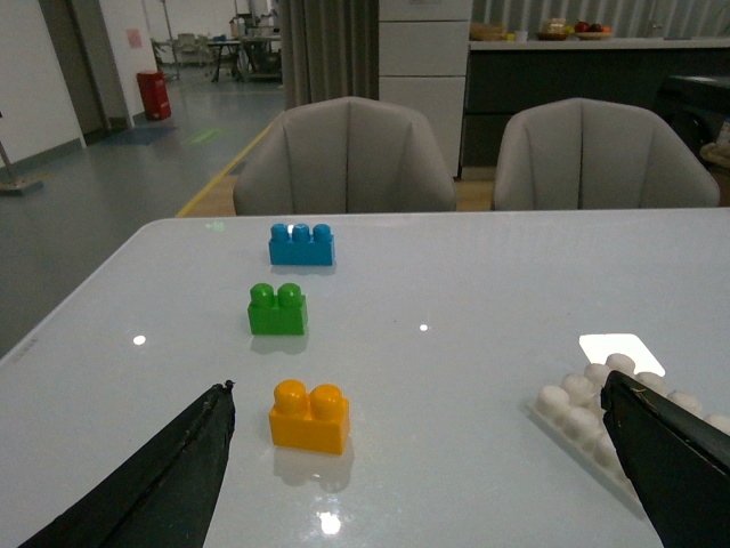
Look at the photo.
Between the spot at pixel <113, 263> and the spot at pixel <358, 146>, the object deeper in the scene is the spot at pixel <358, 146>.
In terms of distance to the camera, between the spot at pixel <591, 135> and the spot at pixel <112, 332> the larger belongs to the spot at pixel <591, 135>.
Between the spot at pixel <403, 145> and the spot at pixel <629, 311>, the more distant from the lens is the spot at pixel <403, 145>.
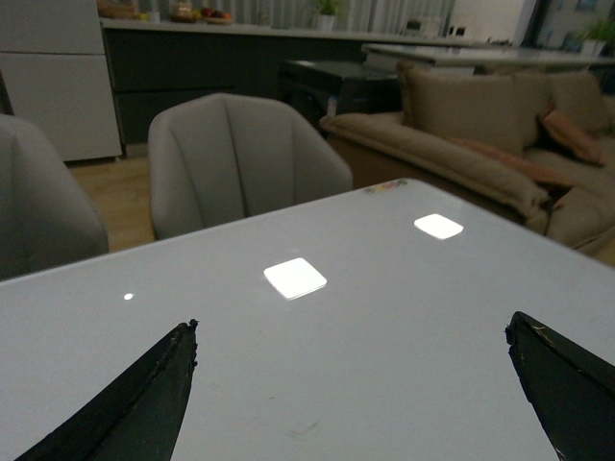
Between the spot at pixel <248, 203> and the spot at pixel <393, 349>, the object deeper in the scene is the spot at pixel <248, 203>.
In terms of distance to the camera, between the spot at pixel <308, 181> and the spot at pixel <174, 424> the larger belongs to the spot at pixel <308, 181>.
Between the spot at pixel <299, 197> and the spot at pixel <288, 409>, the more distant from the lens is the spot at pixel <299, 197>.
